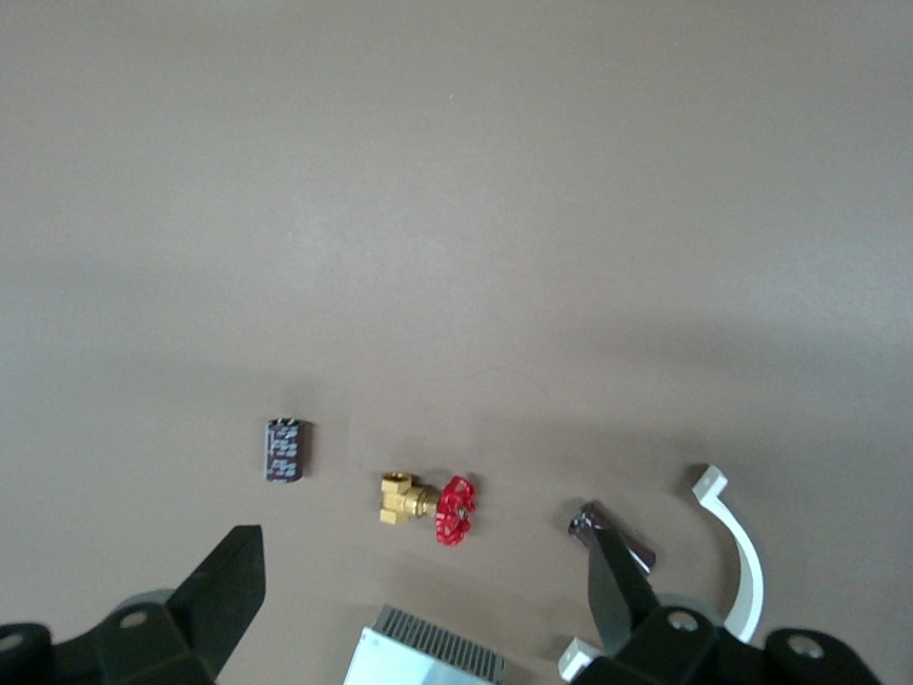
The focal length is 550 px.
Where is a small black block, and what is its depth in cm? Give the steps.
Pixel: (286, 451)
Opposite edges: (282, 483), (288, 418)
Apparent size = √((288 − 282)² + (483 − 418)²) = 65 px
Actual size ≈ 5.1 cm
Depth = focal length × actual size ÷ apparent size = 550 × 5.1 ÷ 65 = 43.2 cm
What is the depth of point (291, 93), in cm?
43.1
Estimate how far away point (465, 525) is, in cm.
42.3
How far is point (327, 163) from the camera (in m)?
0.43
